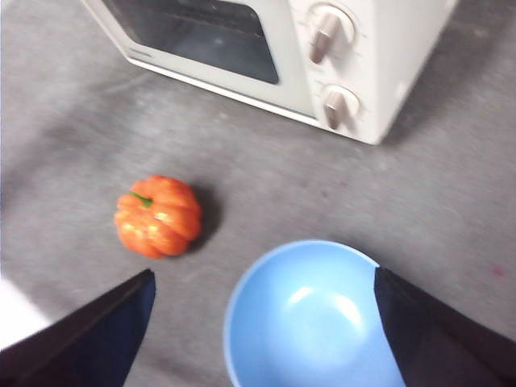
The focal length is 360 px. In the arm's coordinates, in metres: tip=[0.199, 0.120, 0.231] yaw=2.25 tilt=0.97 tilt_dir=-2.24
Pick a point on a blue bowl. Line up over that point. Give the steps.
Blue bowl: pixel (303, 322)
Where the gripper would land: (340, 364)
Offset right in the picture ≈ -0.028 m
Offset up in the picture ≈ 0.031 m
Picture right, in the arm's axes = (cos(yaw), sin(yaw)) = (cos(2.25), sin(2.25)) = (-0.628, 0.778)
Picture up, in the arm's axes = (-sin(yaw), cos(yaw)) = (-0.778, -0.628)
Move = offset right × picture right + offset up × picture up = -0.028 × (-0.628, 0.778) + 0.031 × (-0.778, -0.628) = (-0.007, -0.041) m
New position = tip + move = (0.199, 0.120) + (-0.007, -0.041) = (0.192, 0.079) m
Length of the move = √((-0.007)² + (-0.041)²) = 0.042 m
Lined up before moving (within 0.02 m)? 0.042 ≥ 0.02, so no
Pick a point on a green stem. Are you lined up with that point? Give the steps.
Green stem: pixel (146, 201)
Where the gripper would land: (340, 364)
Offset right in the picture ≈ -0.163 m
Offset up in the picture ≈ 0.138 m
Picture right, in the arm's axes = (cos(yaw), sin(yaw)) = (cos(2.25), sin(2.25)) = (-0.628, 0.778)
Picture up, in the arm's axes = (-sin(yaw), cos(yaw)) = (-0.778, -0.628)
Move = offset right × picture right + offset up × picture up = -0.163 × (-0.628, 0.778) + 0.138 × (-0.778, -0.628) = (-0.005, -0.213) m
New position = tip + move = (0.199, 0.120) + (-0.005, -0.213) = (0.194, -0.093) m
Length of the move = √((-0.005)² + (-0.213)²) = 0.213 m
Lined up (within 0.02 m)? 0.213 ≥ 0.02, so no
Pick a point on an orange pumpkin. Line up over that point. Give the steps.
Orange pumpkin: pixel (158, 215)
Where the gripper would land: (340, 364)
Offset right in the picture ≈ -0.150 m
Offset up in the picture ≈ 0.124 m
Picture right, in the arm's axes = (cos(yaw), sin(yaw)) = (cos(2.25), sin(2.25)) = (-0.628, 0.778)
Picture up, in the arm's axes = (-sin(yaw), cos(yaw)) = (-0.778, -0.628)
Move = offset right × picture right + offset up × picture up = -0.150 × (-0.628, 0.778) + 0.124 × (-0.778, -0.628) = (-0.002, -0.195) m
New position = tip + move = (0.199, 0.120) + (-0.002, -0.195) = (0.197, -0.075) m
Length of the move = √((-0.002)² + (-0.195)²) = 0.195 m
Lined up before moving (within 0.02 m)? 0.195 ≥ 0.02, so no
